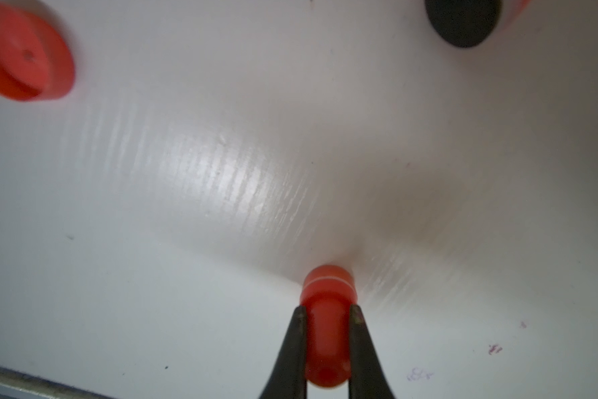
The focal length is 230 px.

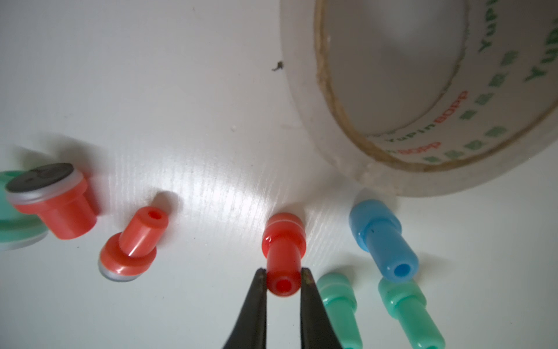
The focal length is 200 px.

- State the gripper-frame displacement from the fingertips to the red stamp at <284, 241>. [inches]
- 0.0 in left; 0.5 in up; 0.5 in forward
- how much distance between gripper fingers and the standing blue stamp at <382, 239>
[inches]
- ~2.1 in
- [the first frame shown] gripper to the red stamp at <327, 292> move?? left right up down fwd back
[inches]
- 0.0 in left; 0.5 in up; 0.1 in forward
